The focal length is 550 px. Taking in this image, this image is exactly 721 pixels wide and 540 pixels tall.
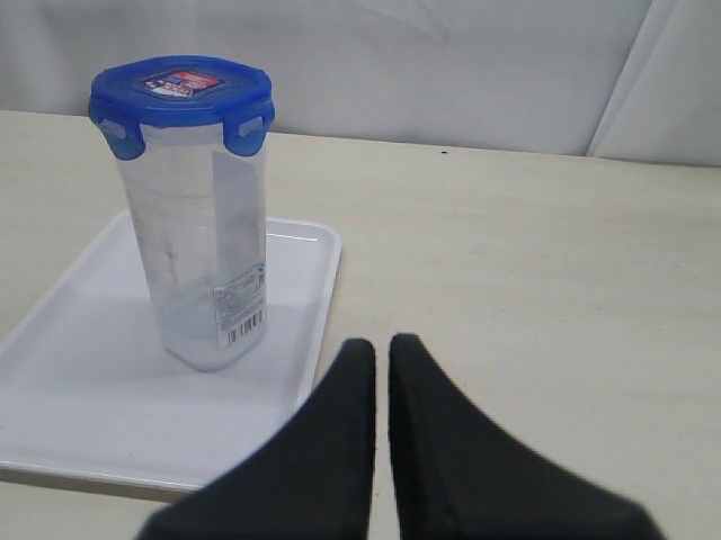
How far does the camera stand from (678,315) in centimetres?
43.7

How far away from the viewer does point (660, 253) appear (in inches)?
20.15

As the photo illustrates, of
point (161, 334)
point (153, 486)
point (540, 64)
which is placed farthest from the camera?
point (540, 64)

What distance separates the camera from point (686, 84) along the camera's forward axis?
1.915 ft

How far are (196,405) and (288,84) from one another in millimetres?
405

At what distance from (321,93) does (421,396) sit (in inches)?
22.69

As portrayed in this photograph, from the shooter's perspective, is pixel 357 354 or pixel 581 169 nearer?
pixel 357 354

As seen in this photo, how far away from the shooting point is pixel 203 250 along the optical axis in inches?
11.37

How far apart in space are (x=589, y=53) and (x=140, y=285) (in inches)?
19.12

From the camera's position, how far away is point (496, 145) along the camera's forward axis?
645 mm

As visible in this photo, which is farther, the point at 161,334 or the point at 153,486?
the point at 161,334

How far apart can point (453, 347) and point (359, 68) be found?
1.149 ft

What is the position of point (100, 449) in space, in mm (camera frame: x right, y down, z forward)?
(-139, 108, 301)

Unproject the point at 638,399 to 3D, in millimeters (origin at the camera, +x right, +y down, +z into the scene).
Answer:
(179, 97, 360)

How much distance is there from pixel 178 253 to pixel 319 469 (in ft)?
0.782

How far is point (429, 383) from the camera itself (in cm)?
9.2

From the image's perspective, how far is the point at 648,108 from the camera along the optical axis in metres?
0.606

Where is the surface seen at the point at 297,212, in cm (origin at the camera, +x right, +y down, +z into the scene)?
(-5.7, -3.4, 51.4)

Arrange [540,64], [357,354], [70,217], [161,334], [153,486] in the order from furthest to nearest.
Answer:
[540,64] → [70,217] → [161,334] → [153,486] → [357,354]

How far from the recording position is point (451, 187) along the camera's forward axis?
587 mm

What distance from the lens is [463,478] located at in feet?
0.207

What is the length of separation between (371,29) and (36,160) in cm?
36.9
